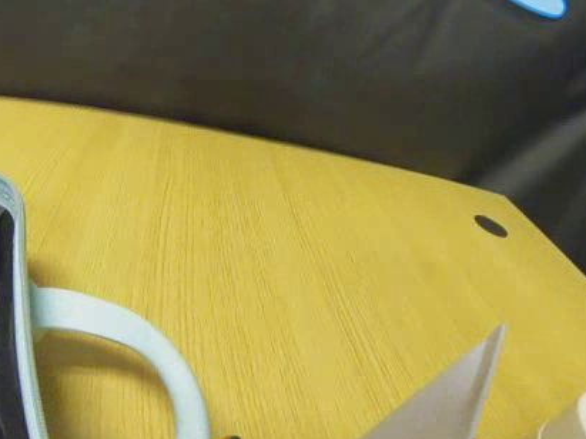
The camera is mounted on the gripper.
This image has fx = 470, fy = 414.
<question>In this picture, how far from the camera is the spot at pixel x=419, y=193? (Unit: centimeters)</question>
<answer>about 61.7cm</answer>
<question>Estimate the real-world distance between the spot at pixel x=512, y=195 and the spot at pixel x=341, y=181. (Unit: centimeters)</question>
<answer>about 37.7cm</answer>
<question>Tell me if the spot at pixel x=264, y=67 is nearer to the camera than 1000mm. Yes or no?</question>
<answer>yes</answer>
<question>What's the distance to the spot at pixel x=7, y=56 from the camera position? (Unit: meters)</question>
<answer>about 0.455m</answer>
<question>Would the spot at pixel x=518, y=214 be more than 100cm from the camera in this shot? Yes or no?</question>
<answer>no</answer>
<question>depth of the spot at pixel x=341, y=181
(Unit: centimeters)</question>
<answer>about 56.6cm</answer>
